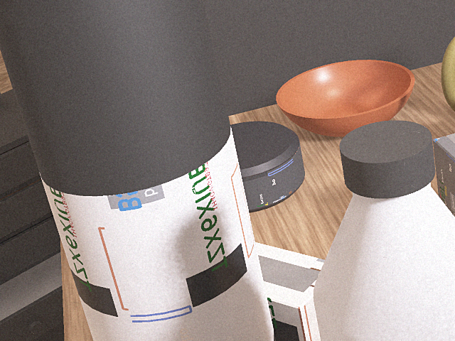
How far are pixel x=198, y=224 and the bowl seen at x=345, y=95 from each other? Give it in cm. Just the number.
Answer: 41.2
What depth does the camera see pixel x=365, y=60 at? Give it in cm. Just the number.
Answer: 79.0
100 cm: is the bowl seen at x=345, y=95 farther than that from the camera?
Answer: no
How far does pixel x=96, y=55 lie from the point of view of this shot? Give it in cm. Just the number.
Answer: 36.0
